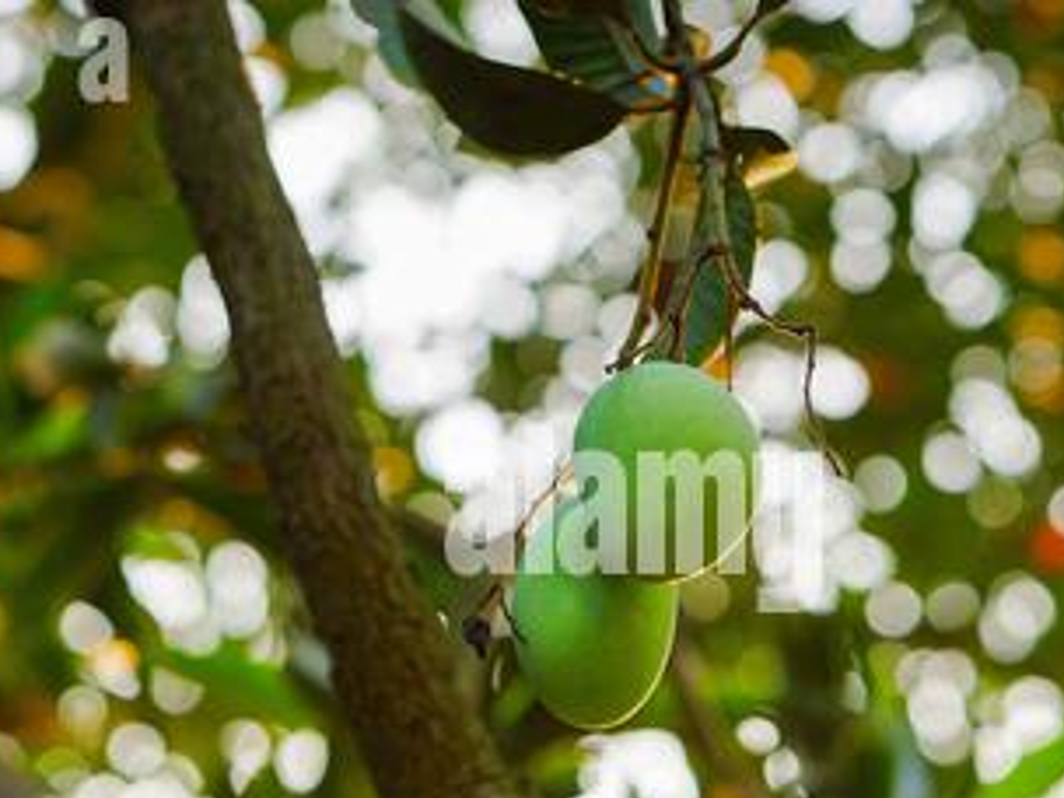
what is distance of the green leaf @ column 712, row 274 to the camera
Report lengths in centimeters. Answer: Somewhere near 129cm.
What is the direct line distance between the green leaf @ column 712, row 274 and the green mango @ column 586, row 628, in centimeters? Answer: Estimated: 15cm.
Distance, point column 649, row 439 to point column 320, row 484, in centimeters? Answer: Around 22cm.
Report the depth value at the green mango @ column 586, row 628. Report lengths in centimeters. Answer: 127cm.
camera to point column 649, row 439 distance pls
Report lengths in centimeters. Answer: That's 123cm.
How far is point column 250, row 295 from me, looking through this camera, in centimeters? Answer: Roughly 141cm.
